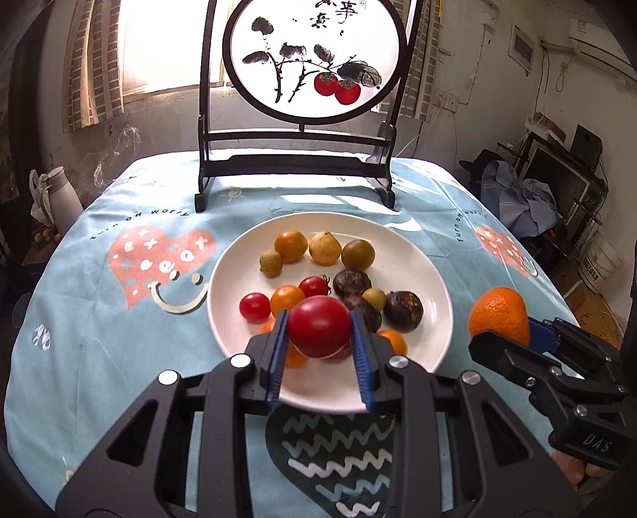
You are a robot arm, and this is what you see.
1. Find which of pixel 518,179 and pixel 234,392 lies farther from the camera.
pixel 518,179
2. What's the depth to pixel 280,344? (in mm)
92 mm
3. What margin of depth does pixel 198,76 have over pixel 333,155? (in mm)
251 mm
